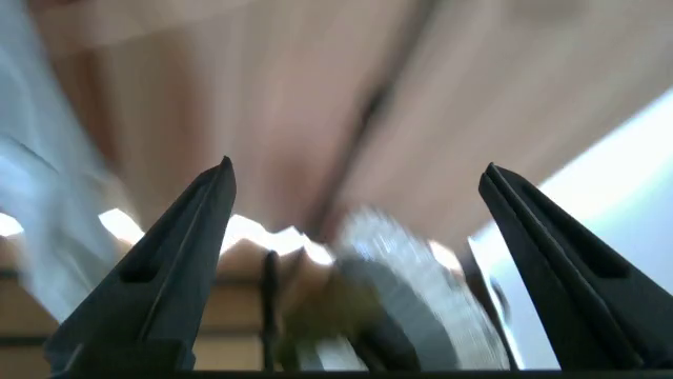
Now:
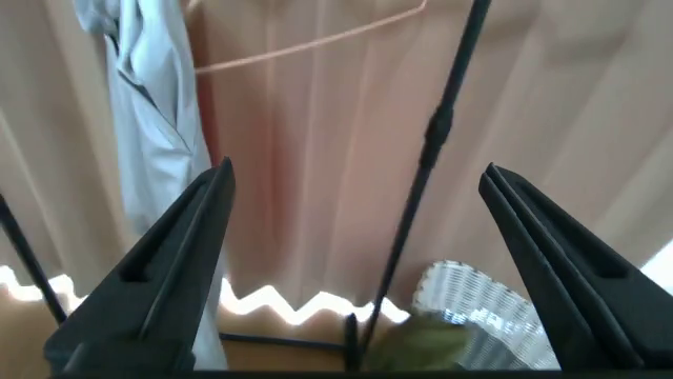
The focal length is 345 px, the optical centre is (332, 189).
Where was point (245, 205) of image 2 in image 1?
[147, 139]
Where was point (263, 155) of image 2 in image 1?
[167, 85]
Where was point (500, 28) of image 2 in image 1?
out of view
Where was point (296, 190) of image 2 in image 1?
[208, 125]
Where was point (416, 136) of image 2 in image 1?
[347, 78]
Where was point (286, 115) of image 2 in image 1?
[195, 40]
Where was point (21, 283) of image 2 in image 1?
out of view
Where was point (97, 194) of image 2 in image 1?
out of view
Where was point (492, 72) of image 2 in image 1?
[435, 18]
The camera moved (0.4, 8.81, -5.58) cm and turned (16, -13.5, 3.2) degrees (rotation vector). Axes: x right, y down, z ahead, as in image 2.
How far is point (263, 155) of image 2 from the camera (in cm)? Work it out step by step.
In image 1: (167, 85)
Lens distortion: small
With the camera's turn undone = (167, 85) rotated by (-16, 13.5, -3.2) degrees = (261, 195)
Shift in y = 195 - 155 = 40 px
Pixels from centre = 195 - 189 = 6 px
Depth = (focal length * move down - pixels from centre * move ahead) / shift = (345 * 8.81 - 6 * (-5.58)) / 40 = (3039.45 - (-33.48)) / 40 = 3072.93 / 40 = 76.8 cm
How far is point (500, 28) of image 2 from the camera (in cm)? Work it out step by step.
In image 1: out of view, so can't triangulate
Depth by eye ~ 64.2 cm
